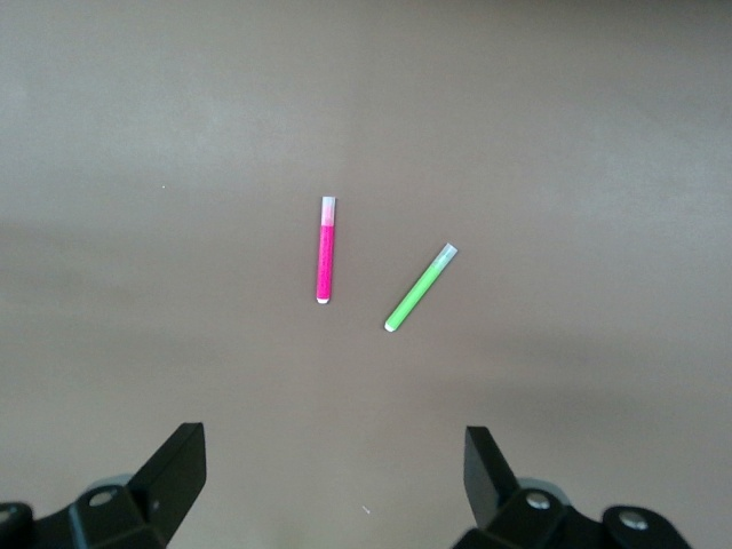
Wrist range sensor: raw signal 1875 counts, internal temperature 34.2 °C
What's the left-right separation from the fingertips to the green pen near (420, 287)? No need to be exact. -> Right: 8 cm.
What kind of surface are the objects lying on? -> A plain greyish-beige surface
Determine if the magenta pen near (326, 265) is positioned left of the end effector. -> Yep.
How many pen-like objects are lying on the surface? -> There are two pen-like objects.
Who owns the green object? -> The photo can't show who owns it, so I can't tell.
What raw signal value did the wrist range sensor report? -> 1875 counts
